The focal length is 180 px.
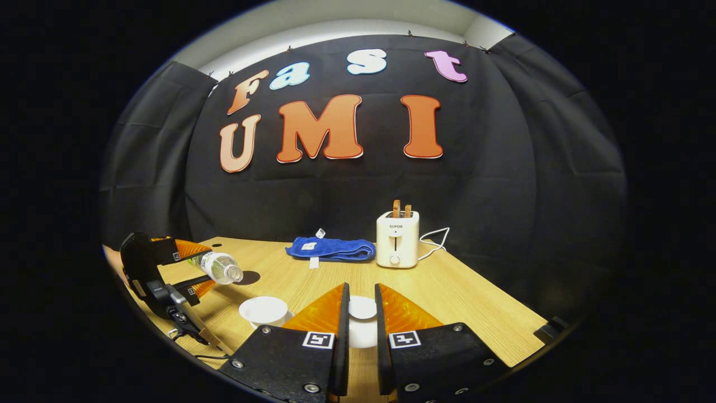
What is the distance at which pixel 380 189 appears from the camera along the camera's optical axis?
636 millimetres

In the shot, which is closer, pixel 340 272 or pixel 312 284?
pixel 312 284

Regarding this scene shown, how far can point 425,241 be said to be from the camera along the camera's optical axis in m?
0.64

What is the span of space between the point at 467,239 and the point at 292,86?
106.9cm

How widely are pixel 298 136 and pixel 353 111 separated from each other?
0.24m

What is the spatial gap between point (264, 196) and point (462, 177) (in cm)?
80.2

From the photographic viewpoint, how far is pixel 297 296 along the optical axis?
32.9 cm

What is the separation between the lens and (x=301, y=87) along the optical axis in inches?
23.61

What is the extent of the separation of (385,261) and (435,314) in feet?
0.79

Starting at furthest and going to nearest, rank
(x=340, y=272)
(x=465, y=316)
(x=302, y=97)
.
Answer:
(x=302, y=97) → (x=340, y=272) → (x=465, y=316)

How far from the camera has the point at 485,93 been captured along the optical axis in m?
0.46

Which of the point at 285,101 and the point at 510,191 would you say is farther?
the point at 285,101

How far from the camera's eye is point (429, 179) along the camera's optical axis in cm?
59.8

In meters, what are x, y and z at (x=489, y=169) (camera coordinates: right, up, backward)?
(0.485, 0.157, -0.524)

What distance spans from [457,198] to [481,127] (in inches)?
13.55

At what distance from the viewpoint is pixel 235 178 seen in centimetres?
68.3

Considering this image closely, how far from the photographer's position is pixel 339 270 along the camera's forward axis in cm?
47.4

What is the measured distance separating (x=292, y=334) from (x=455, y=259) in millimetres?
517

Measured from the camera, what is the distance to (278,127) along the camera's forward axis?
0.63 metres

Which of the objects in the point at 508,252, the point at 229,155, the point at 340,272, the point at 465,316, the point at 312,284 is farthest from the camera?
the point at 229,155

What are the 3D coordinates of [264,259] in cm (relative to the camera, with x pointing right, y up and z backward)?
(-33.2, -20.9, -53.2)

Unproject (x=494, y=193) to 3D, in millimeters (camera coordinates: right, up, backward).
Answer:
(505, 56, -531)
